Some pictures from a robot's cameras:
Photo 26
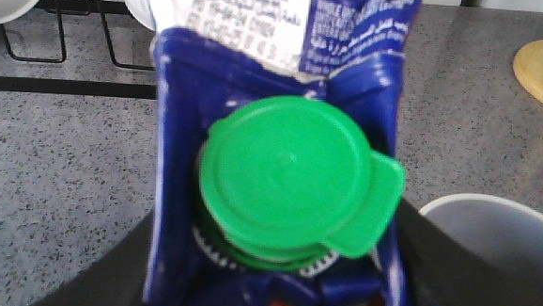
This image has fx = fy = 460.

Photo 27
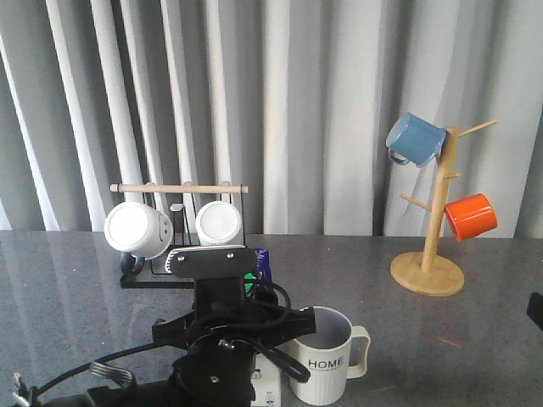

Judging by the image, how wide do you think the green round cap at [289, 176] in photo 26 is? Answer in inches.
1.4
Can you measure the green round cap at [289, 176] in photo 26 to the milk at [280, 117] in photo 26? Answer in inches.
0.4
